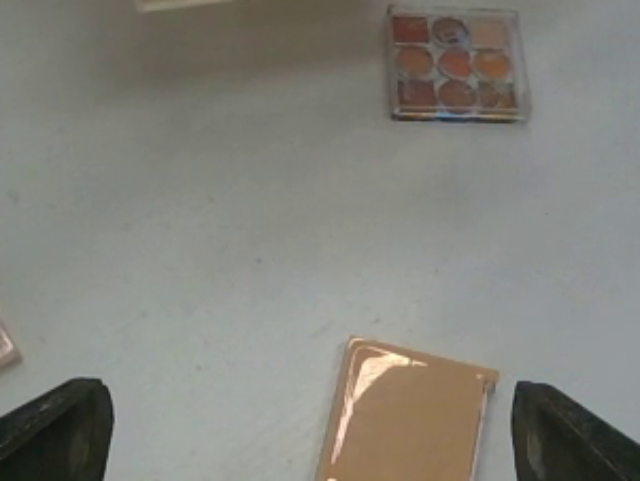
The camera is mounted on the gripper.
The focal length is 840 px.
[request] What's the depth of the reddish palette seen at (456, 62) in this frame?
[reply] Estimated at 437mm.
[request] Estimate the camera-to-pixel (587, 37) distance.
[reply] About 460mm from the camera.
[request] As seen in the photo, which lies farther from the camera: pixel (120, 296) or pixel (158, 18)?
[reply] Pixel (158, 18) is farther.
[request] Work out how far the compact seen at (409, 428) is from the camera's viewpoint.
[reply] The compact seen at (409, 428) sits about 345mm away.
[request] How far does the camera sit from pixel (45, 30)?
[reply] 430mm or so.
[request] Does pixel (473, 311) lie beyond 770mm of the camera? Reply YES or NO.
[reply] NO.
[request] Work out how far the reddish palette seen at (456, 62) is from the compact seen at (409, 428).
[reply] I get 196mm.
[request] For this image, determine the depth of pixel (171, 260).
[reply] It's roughly 379mm from the lens.
